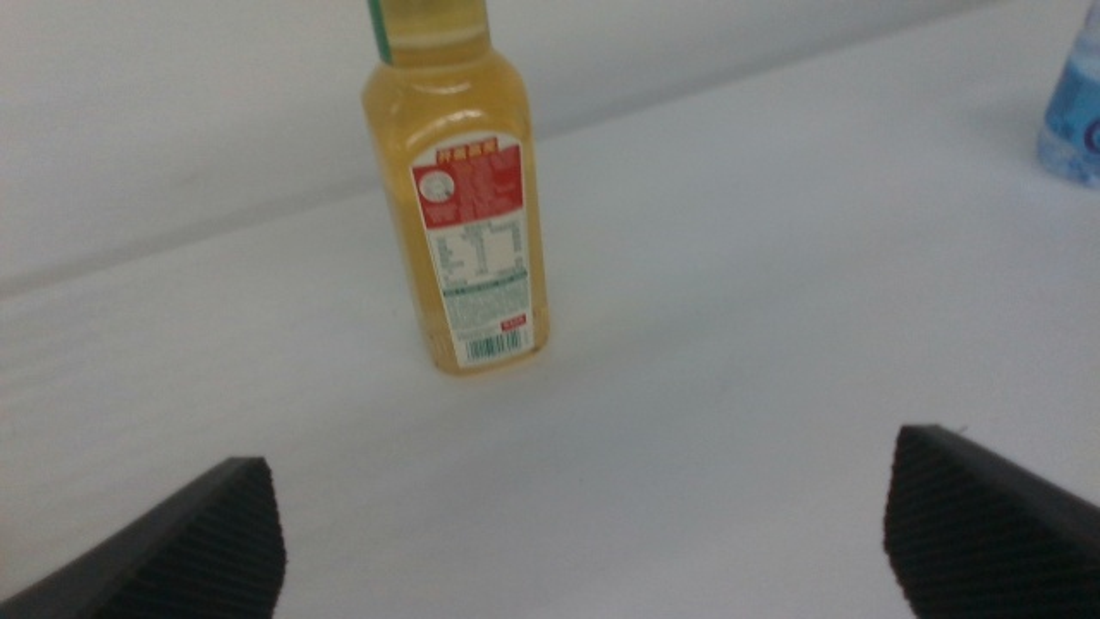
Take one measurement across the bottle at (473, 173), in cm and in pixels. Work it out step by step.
Real span ≈ 5.9 cm
Opposite edges: (387, 195), (533, 158)
Apparent span = sqrt((533 - 387)^2 + (195 - 158)^2) = 151 px
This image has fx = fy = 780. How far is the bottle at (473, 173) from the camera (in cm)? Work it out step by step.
Distance = focal length * real span / apparent span = 780 * 5.9 / 151 = 30.5 cm
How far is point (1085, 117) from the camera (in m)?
0.43
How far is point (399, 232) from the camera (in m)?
0.32
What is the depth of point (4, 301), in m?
0.45
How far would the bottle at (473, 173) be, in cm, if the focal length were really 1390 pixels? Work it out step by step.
Distance = focal length * real span / apparent span = 1390 * 5.9 / 151 = 54.3 cm
